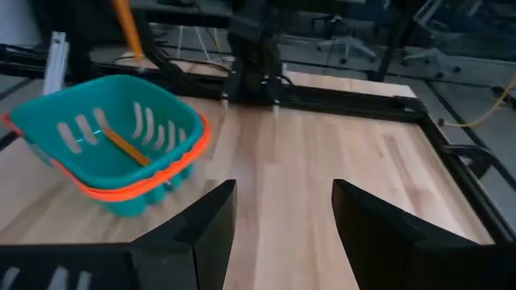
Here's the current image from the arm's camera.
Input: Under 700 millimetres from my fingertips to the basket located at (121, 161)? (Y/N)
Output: Y.
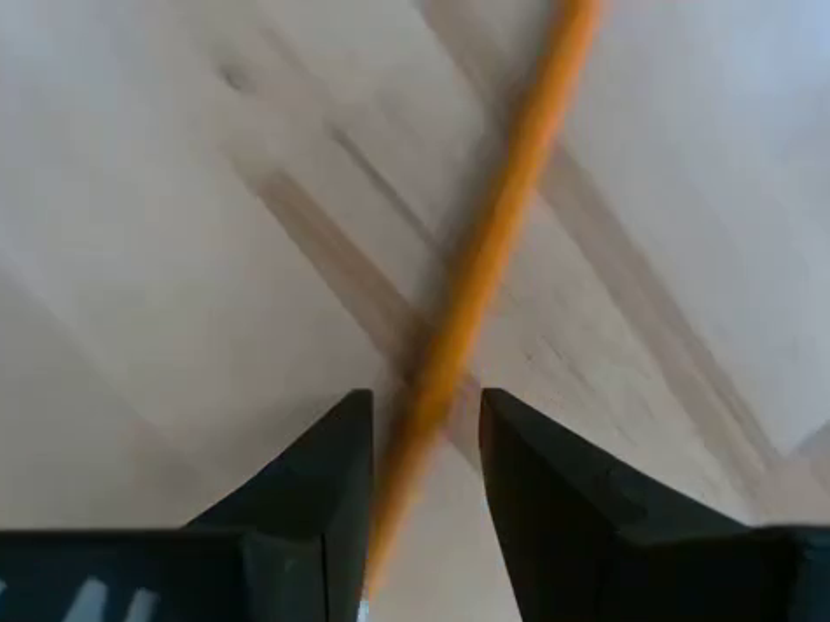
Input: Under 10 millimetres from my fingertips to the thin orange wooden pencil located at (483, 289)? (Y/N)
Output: N.
